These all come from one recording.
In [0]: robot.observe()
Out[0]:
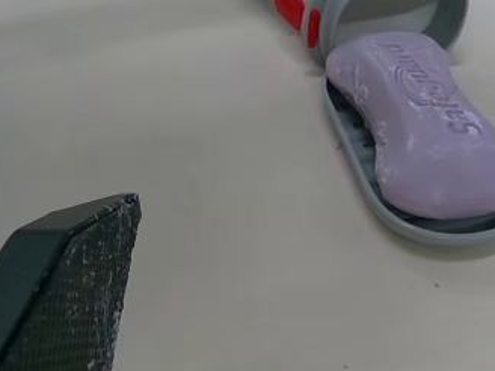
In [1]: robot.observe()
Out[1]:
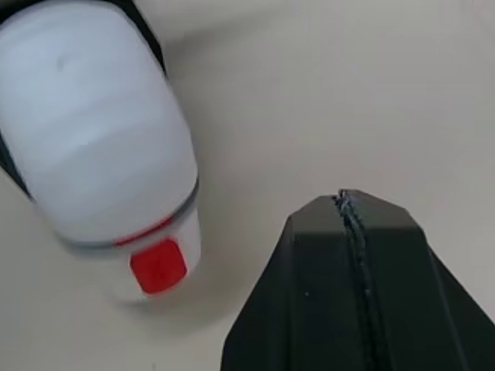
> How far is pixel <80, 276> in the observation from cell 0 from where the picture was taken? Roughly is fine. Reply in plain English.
8 cm, roughly.
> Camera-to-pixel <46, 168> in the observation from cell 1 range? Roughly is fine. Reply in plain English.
It's roughly 15 cm from the lens.
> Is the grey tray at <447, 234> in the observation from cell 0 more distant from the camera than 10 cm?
yes
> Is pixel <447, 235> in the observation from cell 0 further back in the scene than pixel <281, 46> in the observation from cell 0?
no
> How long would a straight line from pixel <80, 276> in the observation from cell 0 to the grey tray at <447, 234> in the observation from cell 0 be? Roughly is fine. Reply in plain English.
That's roughly 14 cm.
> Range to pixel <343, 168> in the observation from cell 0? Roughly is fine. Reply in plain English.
Depth: 22 cm.
